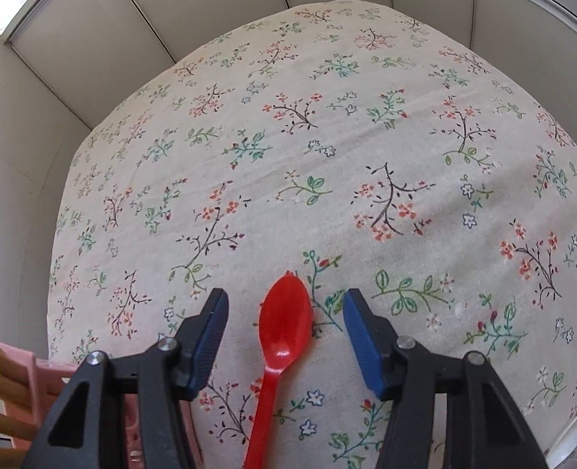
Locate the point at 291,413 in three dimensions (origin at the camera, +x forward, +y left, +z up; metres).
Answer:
(0.105, -0.002, -0.090)

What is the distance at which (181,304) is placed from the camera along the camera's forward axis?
146 millimetres

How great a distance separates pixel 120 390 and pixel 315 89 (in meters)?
0.234

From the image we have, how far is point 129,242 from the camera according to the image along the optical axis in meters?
0.184

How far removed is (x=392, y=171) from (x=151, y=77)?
2.645 ft

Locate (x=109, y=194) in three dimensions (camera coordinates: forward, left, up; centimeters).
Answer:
(22.2, 19.1, 4.2)

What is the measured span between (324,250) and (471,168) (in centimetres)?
10.8

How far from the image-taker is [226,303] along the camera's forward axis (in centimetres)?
10.5

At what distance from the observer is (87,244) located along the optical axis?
203 mm

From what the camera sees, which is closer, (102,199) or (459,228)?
(459,228)

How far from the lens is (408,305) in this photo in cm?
11.1

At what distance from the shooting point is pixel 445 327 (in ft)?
0.334

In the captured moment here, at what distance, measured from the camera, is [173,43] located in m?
0.534

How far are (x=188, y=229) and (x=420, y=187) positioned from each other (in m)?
0.154

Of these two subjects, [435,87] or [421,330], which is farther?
[435,87]

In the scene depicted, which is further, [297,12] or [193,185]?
[297,12]

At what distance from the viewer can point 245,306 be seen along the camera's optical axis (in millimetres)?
134

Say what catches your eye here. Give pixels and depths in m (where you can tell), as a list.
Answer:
- pink slotted basket [47,376]
- floral tablecloth [337,156]: 0.160 m
- red plastic spoon [286,322]: 0.116 m
